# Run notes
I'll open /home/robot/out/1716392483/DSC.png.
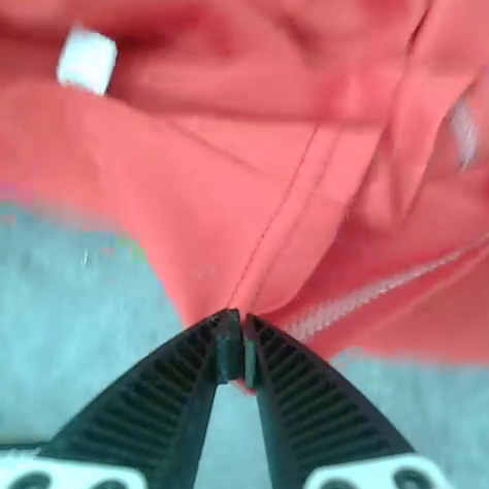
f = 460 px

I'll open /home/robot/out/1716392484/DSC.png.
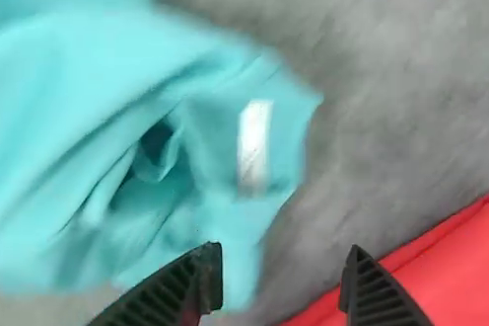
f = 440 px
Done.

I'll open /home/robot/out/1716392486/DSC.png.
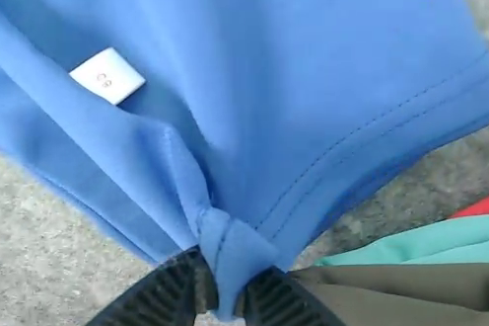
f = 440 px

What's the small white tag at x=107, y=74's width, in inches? about 0.6 inches
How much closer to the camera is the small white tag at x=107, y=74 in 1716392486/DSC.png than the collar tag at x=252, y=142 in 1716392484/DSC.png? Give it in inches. 2.8 inches
